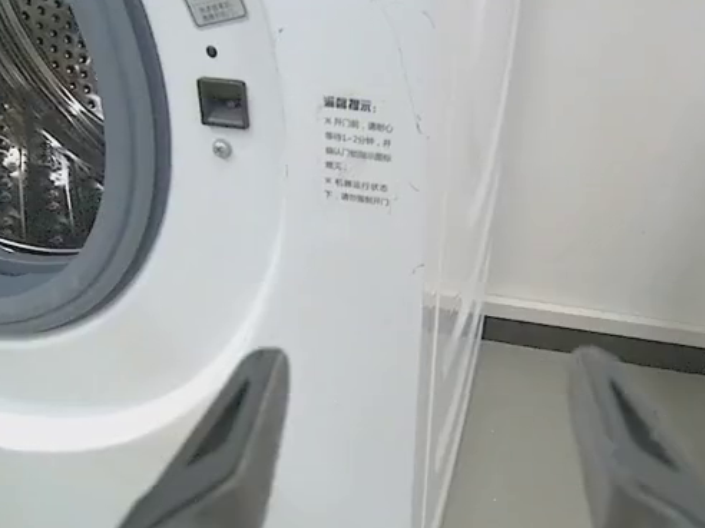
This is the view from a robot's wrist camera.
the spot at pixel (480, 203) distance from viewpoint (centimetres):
59
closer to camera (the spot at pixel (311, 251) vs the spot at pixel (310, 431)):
spot at pixel (311, 251)
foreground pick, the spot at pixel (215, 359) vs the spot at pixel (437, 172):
spot at pixel (437, 172)
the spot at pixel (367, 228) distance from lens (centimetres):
32
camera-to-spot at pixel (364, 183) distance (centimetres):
31
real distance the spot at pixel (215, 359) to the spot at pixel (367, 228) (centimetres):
15
